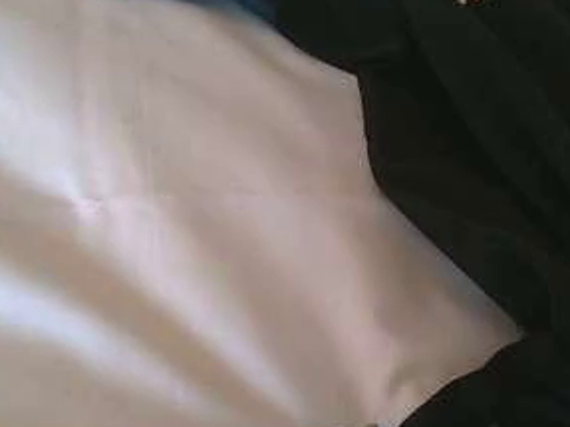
As seen in the photo, which lies farther from the camera: the spot at pixel (396, 153) or the spot at pixel (308, 422)?
the spot at pixel (396, 153)

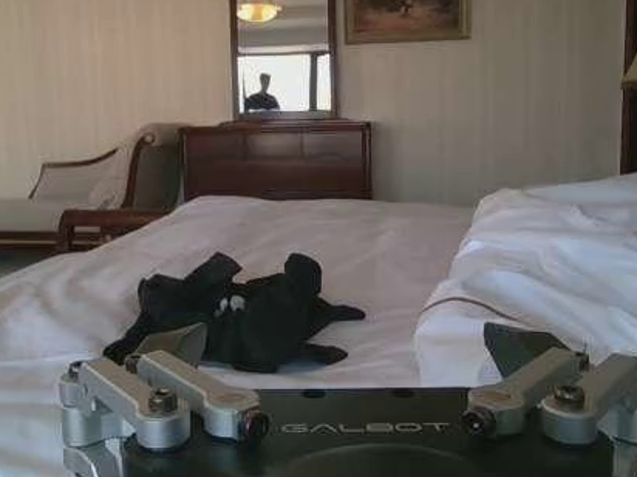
As seen in the photo, which lies farther from the camera: the spot at pixel (368, 70) or the spot at pixel (19, 462)?
the spot at pixel (368, 70)

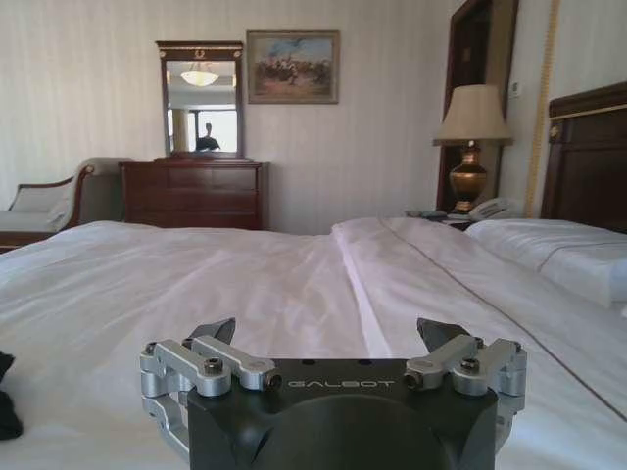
As seen in the photo, which lies farther from the camera: the spot at pixel (382, 69) or the spot at pixel (529, 320)?
the spot at pixel (382, 69)

